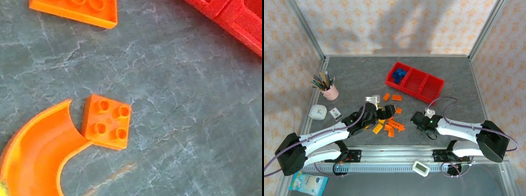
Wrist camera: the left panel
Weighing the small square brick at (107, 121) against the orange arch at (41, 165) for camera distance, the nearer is the orange arch.
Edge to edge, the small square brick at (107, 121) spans 3.3 cm.
